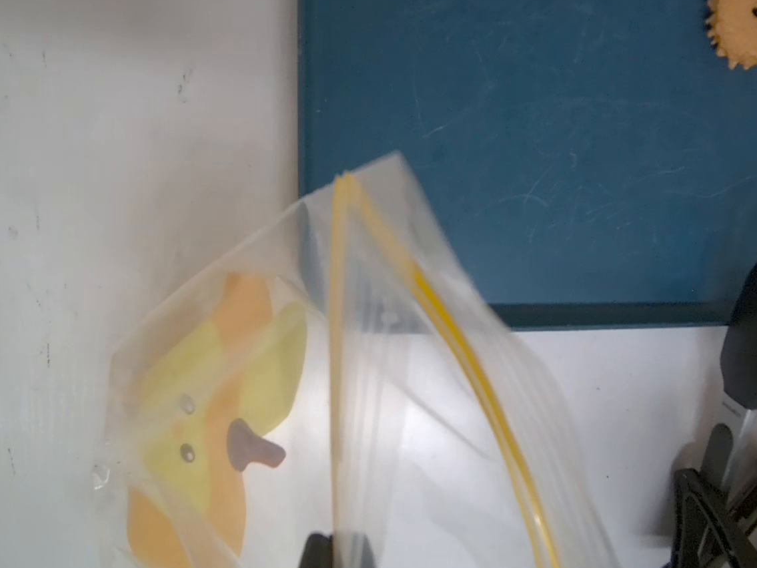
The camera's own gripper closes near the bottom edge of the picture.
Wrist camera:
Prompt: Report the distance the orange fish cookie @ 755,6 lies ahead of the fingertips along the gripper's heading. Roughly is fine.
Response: Roughly 7 inches

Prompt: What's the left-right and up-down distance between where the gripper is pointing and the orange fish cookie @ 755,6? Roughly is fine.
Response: Right 7 inches, up 4 inches

